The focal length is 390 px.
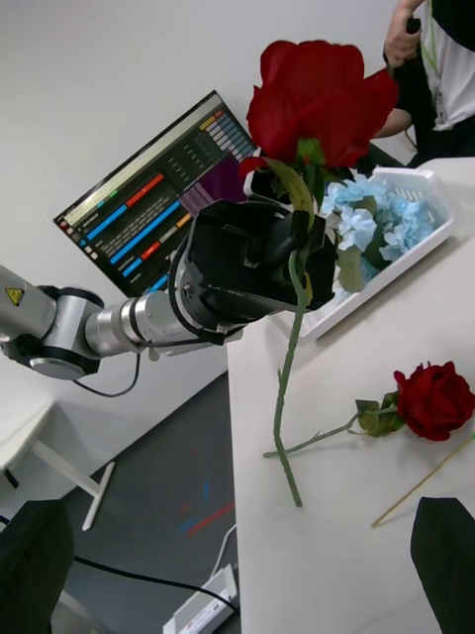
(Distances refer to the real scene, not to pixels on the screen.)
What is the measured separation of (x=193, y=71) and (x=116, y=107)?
464mm

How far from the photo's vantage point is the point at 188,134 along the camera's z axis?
204.1 cm

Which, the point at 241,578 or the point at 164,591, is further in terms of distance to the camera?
the point at 164,591

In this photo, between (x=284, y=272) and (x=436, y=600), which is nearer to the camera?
(x=436, y=600)

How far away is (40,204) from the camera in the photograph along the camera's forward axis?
2267 millimetres

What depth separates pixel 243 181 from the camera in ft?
7.06

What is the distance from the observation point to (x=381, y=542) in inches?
14.69

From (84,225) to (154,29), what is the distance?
1.10 meters

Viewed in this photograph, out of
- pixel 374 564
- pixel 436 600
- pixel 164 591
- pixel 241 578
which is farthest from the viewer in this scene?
pixel 164 591

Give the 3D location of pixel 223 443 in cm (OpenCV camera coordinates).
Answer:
(-5.2, 69.8, 217.4)

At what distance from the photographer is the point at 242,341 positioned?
1.01 m

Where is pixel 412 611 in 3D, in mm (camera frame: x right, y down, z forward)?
(146, 239, 314)

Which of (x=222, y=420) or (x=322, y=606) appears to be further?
(x=222, y=420)

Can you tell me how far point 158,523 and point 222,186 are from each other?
5.985 ft

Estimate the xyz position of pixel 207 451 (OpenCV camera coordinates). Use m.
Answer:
(-0.144, 0.759, 2.221)

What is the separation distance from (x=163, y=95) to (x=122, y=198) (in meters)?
0.69

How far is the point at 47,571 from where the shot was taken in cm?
9.0

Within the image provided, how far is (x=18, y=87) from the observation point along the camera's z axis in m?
2.02

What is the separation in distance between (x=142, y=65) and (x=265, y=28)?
2.254 feet

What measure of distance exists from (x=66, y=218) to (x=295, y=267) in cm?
184.2

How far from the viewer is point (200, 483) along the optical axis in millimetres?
2034

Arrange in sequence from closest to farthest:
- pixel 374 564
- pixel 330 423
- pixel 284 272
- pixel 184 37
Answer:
1. pixel 284 272
2. pixel 374 564
3. pixel 330 423
4. pixel 184 37

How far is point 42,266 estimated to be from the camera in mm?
2408
